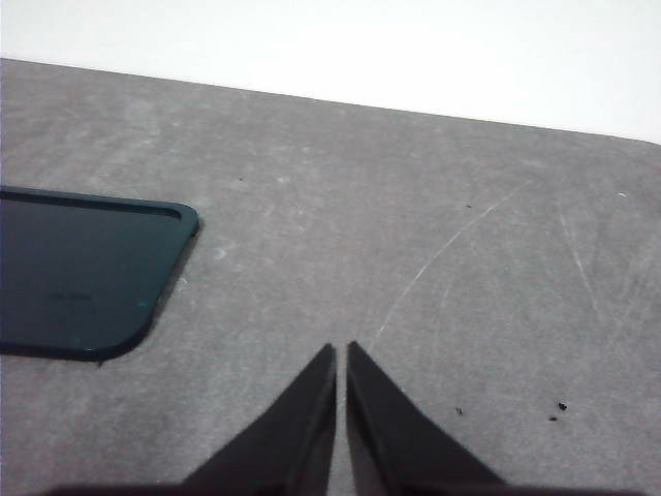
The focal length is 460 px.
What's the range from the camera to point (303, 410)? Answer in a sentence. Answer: Relative to the camera, point (303, 410) sits at a depth of 8.6 cm.
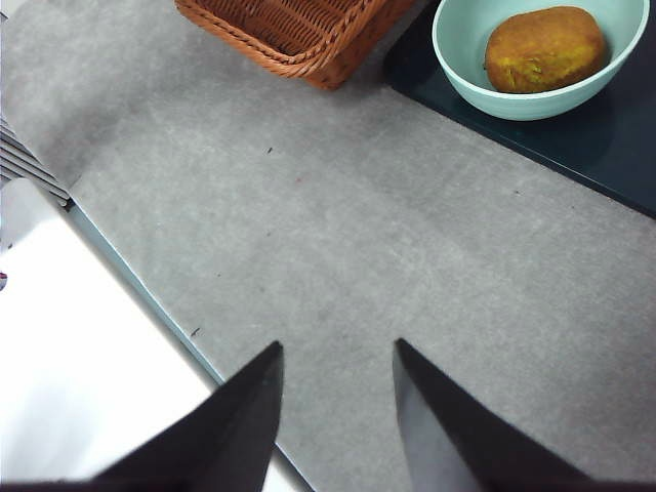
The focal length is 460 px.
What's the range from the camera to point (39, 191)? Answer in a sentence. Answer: Relative to the camera, point (39, 191) sits at a depth of 46.2 cm.
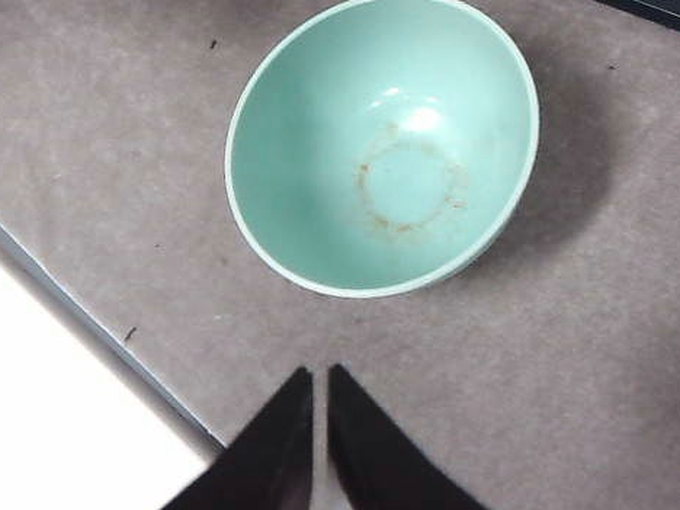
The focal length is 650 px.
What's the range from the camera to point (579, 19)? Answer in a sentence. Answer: Relative to the camera, point (579, 19) sits at a depth of 28.0 cm.
